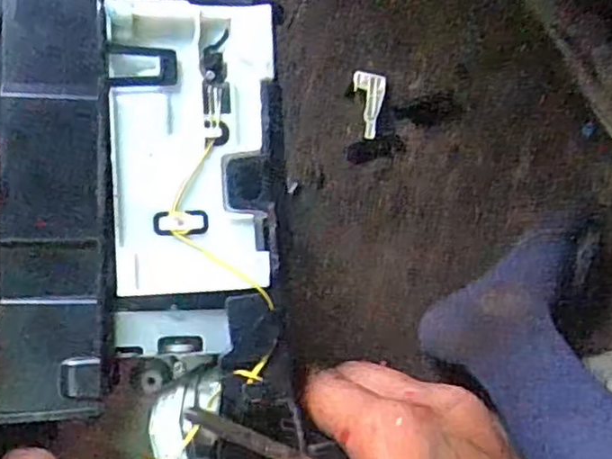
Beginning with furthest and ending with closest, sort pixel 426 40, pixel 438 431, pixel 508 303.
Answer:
pixel 426 40, pixel 508 303, pixel 438 431

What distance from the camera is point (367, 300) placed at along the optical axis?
70.5 cm

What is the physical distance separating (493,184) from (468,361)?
0.757 feet

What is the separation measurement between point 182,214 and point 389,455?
0.342 feet

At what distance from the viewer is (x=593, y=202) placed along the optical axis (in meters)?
0.805

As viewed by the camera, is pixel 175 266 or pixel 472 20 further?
pixel 472 20

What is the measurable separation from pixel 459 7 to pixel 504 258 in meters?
0.287

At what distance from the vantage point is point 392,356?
0.685 metres

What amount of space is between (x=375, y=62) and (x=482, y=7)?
141mm

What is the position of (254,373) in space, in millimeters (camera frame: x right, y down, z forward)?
(-18, 50, 226)

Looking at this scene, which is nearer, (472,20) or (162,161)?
(162,161)

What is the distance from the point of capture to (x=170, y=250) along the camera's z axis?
22.4 cm

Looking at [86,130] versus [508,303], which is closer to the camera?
[86,130]

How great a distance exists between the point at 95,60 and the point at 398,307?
0.539 meters

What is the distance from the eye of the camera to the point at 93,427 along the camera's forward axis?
0.265 meters

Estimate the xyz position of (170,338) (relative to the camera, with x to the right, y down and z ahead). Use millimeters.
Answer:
(-48, 39, 230)

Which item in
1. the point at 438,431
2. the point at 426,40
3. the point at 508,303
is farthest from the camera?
the point at 426,40

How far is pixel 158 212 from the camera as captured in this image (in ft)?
0.731

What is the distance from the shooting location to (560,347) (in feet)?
1.927

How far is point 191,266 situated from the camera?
0.738 feet

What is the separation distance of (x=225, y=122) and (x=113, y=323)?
0.080 metres

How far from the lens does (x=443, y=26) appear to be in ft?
2.465

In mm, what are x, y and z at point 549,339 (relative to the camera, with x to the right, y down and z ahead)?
(219, 99, 602)
